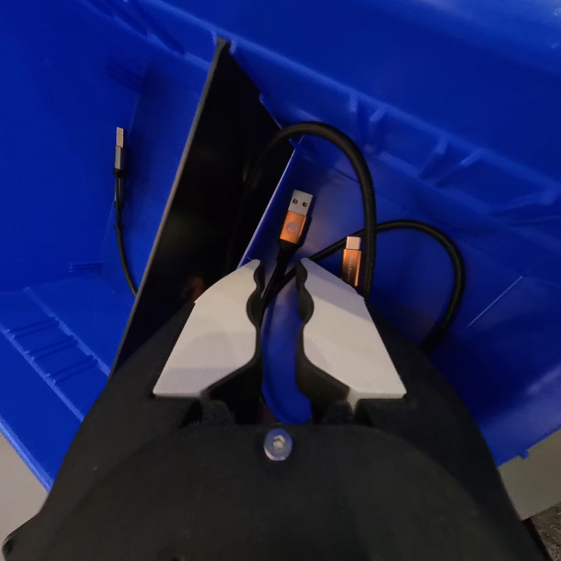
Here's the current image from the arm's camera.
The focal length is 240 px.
the orange USB-A plug at pixel <296, 218> depth:
5.3 inches
depth at the spot at <158, 127>:
6.7 inches
the black divider at pixel <218, 182> camera distance:
3.8 inches
the grey plug at pixel <119, 148>/the spot at <3, 98> closer to camera:
the spot at <3, 98>
the blue bin at pixel <424, 121> z distance from camera:
2.0 inches
spatial distance the spot at <33, 500> to the grey plug at pixel <119, 148>:
28.1 inches
dist the orange USB-A plug at pixel <296, 218> to the blue bin at pixel <424, 121>:
3.4 inches
point-to-point distance the spot at <514, 413>–the spot at <3, 98>:
10.8 inches
